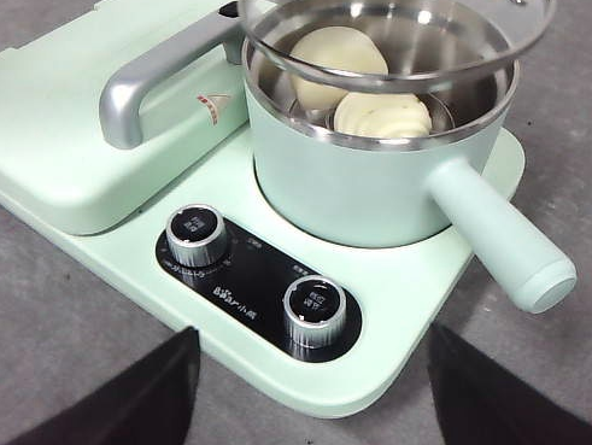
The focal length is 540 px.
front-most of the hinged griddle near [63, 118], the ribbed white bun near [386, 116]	The ribbed white bun
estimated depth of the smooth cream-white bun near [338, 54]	334 mm
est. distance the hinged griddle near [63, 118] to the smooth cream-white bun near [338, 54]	179 mm
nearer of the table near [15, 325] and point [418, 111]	Point [418, 111]
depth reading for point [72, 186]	315 mm
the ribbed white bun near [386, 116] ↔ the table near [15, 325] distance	267 mm
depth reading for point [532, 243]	244 mm
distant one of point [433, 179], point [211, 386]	Point [211, 386]
